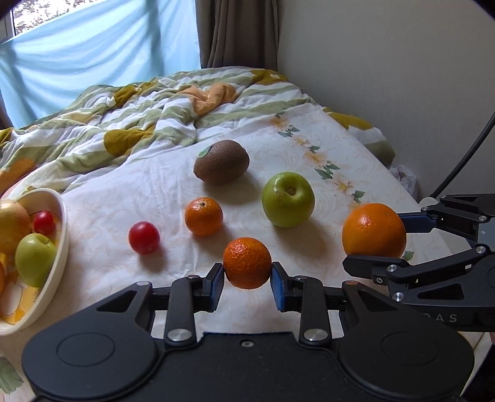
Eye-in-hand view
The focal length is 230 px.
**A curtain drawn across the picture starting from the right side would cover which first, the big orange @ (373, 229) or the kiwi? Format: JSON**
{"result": "the big orange"}

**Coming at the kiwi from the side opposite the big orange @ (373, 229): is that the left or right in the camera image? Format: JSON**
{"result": "left"}

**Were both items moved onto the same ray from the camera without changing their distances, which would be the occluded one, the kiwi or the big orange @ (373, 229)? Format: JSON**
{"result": "the kiwi"}

